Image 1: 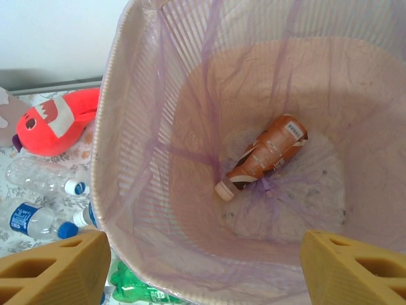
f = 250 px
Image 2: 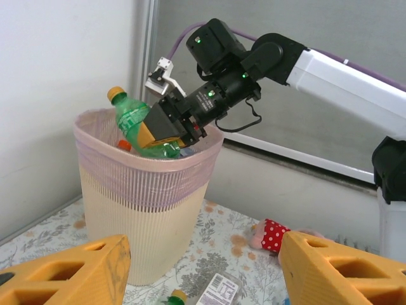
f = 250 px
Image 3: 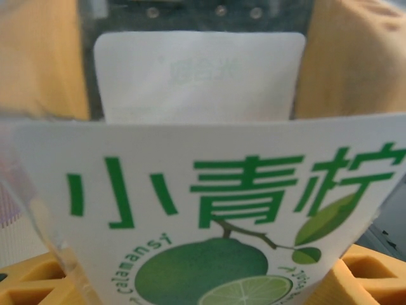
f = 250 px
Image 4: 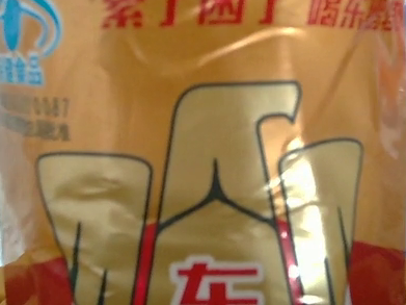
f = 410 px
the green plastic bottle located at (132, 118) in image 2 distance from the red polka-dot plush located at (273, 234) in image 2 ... 46 centimeters
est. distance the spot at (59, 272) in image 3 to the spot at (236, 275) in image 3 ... 5 centimeters
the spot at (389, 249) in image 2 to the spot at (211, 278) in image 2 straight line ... 34 centimeters
